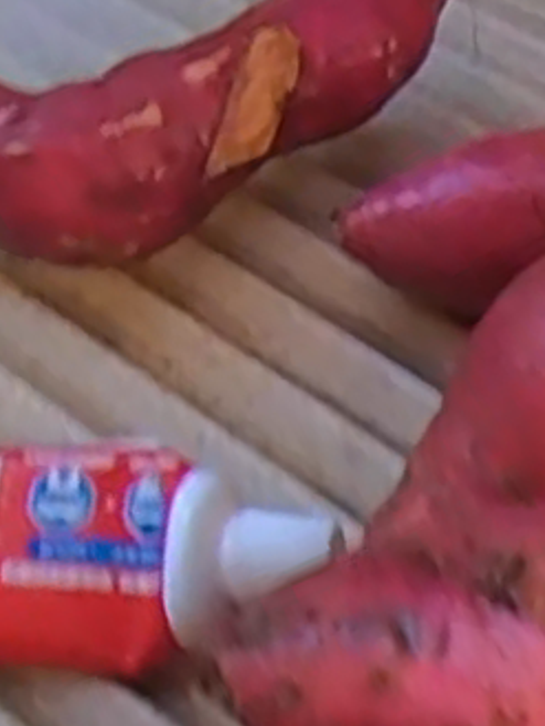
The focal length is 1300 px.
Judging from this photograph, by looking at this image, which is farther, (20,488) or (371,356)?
(371,356)

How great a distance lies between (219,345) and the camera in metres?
0.274

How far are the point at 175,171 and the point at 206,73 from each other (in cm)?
2.0

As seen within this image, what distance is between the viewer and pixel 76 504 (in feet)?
0.788

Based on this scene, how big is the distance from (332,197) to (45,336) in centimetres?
7.1

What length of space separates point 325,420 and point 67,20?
0.448 ft

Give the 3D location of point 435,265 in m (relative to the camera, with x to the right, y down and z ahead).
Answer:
(0.032, -0.019, 0.251)

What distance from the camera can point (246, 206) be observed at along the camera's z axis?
290 mm

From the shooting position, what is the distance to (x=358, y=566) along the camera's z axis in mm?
176

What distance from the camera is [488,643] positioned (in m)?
0.165

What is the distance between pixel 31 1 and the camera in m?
0.336

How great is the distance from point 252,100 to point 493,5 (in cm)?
9.2

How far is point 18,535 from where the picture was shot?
9.41 inches

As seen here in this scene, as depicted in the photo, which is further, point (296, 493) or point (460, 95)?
point (460, 95)

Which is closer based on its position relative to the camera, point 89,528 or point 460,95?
point 89,528

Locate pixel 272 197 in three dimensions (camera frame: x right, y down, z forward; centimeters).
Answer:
(0.0, -3.8, 29.3)

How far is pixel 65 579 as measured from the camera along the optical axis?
0.236 meters

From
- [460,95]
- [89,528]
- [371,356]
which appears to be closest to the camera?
[89,528]

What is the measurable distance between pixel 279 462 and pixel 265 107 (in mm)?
73

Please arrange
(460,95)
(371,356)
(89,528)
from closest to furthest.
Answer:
(89,528) < (371,356) < (460,95)

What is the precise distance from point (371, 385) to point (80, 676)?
80 mm

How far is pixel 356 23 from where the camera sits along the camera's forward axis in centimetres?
26.4

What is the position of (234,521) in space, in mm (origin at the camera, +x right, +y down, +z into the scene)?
(-6, 27, 232)
